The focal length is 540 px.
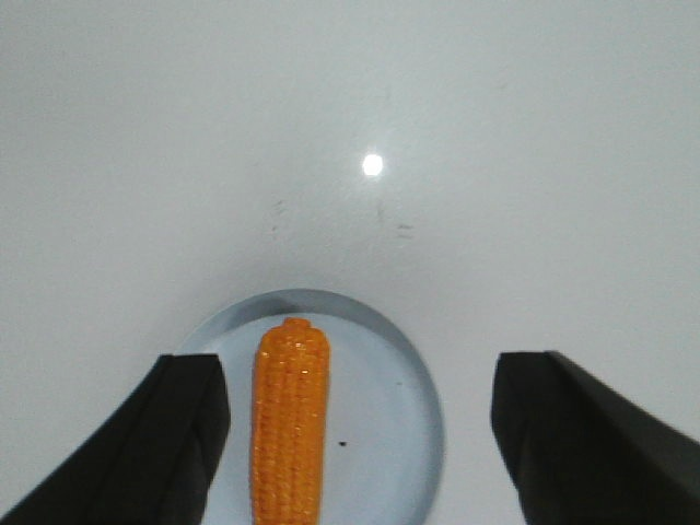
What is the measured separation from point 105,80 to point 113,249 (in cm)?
13.7

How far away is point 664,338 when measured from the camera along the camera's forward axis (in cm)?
34.8

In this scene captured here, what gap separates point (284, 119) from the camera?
40.0cm

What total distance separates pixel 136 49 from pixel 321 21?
14.5 cm

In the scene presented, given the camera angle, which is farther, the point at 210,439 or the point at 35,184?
the point at 35,184

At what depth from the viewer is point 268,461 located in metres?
0.291

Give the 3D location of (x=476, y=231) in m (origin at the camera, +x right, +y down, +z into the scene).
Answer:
(0.090, -0.013, 0.371)

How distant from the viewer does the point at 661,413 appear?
1.094 ft

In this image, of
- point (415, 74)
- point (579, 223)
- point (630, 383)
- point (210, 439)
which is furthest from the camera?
point (415, 74)

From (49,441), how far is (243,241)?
17.0 cm

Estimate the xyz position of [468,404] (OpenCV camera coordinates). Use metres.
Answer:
(0.076, 0.096, 0.336)

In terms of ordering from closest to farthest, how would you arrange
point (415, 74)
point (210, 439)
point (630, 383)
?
1. point (210, 439)
2. point (630, 383)
3. point (415, 74)

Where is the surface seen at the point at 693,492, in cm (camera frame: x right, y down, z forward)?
(4.4, 3.1, 6.8)

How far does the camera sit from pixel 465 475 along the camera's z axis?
32.3 centimetres

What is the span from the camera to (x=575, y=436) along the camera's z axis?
0.086 meters

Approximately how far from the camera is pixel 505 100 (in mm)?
404

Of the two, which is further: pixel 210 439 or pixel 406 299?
pixel 406 299

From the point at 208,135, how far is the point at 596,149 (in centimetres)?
28.2

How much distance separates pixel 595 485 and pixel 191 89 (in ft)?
1.299

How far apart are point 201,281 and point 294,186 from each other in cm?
9.2

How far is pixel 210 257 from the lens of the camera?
1.205 feet

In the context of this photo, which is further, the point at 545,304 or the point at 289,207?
the point at 289,207

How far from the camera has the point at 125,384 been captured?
0.342 meters
